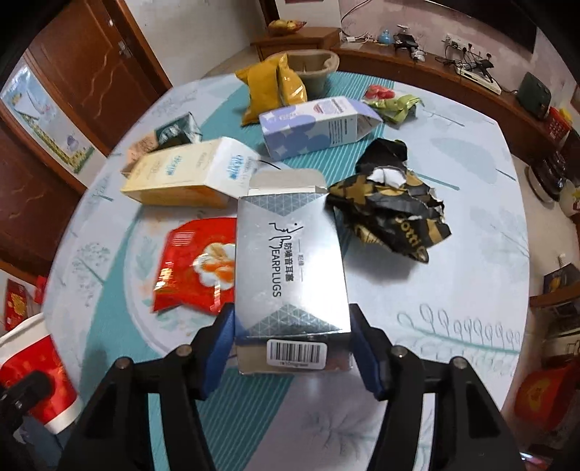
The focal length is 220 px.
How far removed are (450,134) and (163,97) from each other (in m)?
0.54

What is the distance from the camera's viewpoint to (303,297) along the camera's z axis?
108 millimetres

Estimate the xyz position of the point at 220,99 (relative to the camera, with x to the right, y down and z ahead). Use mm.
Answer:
(-107, -230, 271)

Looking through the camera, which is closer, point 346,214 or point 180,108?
point 346,214

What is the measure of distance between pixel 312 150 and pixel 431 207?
12.1cm

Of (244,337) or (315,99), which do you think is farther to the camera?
(315,99)

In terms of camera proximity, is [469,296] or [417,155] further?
[417,155]

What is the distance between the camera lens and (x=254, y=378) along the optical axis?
0.435 ft

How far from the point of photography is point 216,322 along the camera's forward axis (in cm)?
9.6

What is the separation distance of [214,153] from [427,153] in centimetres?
19.6

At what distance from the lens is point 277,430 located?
0.12 m

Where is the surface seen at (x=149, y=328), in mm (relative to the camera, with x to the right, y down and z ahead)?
(-125, 70, 159)

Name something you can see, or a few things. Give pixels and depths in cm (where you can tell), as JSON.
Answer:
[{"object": "pale blue carton", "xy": [319, 125], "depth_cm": 16.6}, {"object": "red snack packet", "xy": [198, 268], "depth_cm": 15.3}, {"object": "yellow bag", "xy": [270, 87], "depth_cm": 18.8}, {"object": "beige bowl", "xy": [319, 69]}]

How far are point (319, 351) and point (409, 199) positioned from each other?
0.308 feet

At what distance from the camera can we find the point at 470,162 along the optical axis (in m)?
0.16

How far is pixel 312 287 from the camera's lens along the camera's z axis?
110mm

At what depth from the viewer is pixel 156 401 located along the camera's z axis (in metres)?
0.13

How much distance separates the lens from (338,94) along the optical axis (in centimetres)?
22.5
